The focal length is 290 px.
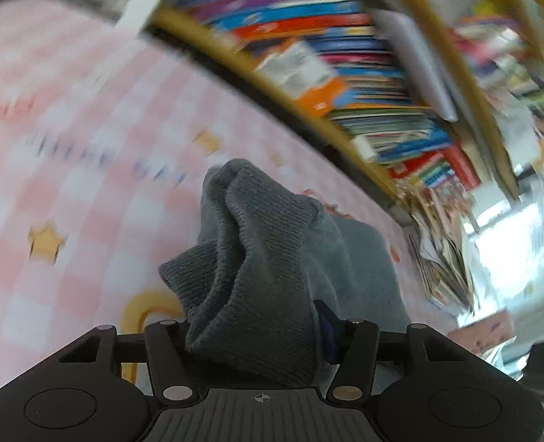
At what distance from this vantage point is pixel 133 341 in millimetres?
83

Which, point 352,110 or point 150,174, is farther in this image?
point 352,110

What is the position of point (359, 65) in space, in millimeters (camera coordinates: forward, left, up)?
(440, -152, 271)

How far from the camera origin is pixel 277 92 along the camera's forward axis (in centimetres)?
43.0

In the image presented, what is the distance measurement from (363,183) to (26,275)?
0.608 m

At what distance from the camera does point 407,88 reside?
468mm

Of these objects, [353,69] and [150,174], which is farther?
[353,69]

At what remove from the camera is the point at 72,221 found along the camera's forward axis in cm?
15.2

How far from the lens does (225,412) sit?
5.2 cm

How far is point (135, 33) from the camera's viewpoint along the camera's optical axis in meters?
0.304

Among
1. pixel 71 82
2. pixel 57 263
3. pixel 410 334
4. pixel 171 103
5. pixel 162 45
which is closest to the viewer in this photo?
pixel 410 334

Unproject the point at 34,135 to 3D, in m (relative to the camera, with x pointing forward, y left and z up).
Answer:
(0.155, 0.172, 0.067)

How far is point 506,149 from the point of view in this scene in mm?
462

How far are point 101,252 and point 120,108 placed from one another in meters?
0.148

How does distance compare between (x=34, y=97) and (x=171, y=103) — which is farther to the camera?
(x=171, y=103)

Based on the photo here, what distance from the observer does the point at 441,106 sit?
1.303 ft

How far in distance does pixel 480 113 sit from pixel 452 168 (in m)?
0.203

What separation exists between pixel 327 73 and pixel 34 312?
1.503 feet

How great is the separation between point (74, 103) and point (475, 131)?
29.63 inches

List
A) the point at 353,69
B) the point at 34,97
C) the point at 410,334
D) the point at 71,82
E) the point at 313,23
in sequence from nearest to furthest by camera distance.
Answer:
1. the point at 410,334
2. the point at 34,97
3. the point at 71,82
4. the point at 313,23
5. the point at 353,69

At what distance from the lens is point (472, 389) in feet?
0.166

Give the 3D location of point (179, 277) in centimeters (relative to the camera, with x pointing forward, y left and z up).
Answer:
(11.9, 4.0, -2.4)

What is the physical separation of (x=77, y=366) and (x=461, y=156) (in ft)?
2.527
